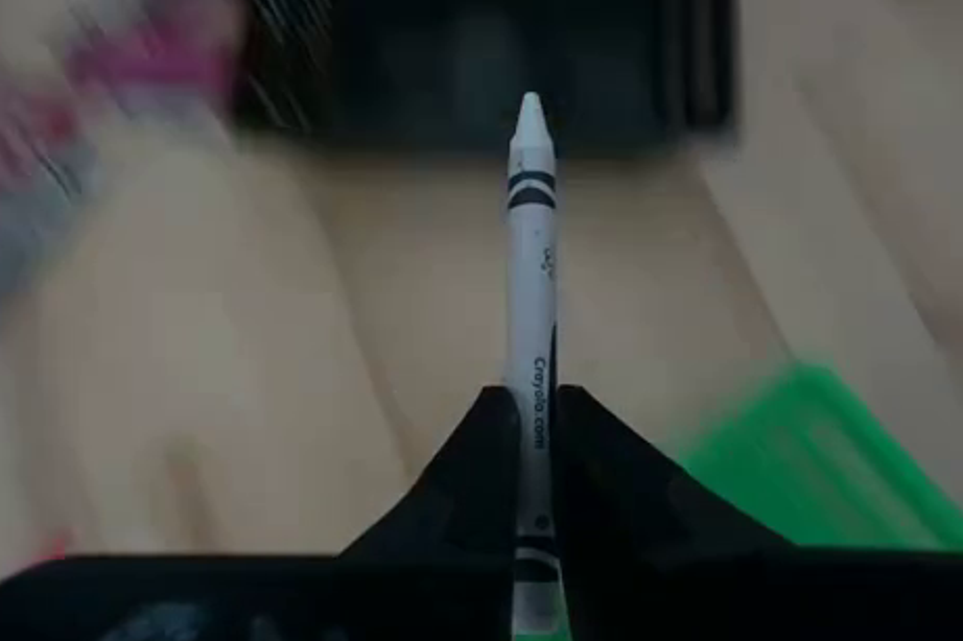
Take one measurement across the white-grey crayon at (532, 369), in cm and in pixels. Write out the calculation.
True span ~ 9.2 cm
Opposite edges: (529, 95), (535, 633)
Span in the image = sqrt((535 - 529)**2 + (633 - 95)**2) = 538 px
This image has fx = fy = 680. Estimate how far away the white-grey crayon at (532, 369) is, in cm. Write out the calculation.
Distance = focal length * true span / span in the image = 680 * 9.2 / 538 = 11.6 cm
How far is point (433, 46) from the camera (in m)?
0.271
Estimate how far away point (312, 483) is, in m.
0.240
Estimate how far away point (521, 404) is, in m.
0.100
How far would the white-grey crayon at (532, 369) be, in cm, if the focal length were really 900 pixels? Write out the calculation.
Distance = focal length * true span / span in the image = 900 * 9.2 / 538 = 15.4 cm
